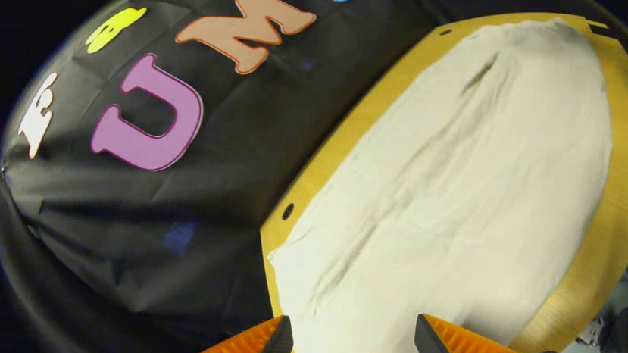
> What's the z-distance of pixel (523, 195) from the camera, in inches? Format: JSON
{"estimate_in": 6.0}
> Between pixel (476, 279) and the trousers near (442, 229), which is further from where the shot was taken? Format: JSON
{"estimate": "trousers near (442, 229)"}
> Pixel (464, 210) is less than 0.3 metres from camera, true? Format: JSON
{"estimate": true}
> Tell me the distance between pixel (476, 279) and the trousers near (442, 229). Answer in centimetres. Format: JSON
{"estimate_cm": 7.0}
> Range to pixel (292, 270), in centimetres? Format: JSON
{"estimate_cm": 40.4}
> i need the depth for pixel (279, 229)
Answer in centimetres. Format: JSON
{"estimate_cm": 60.3}
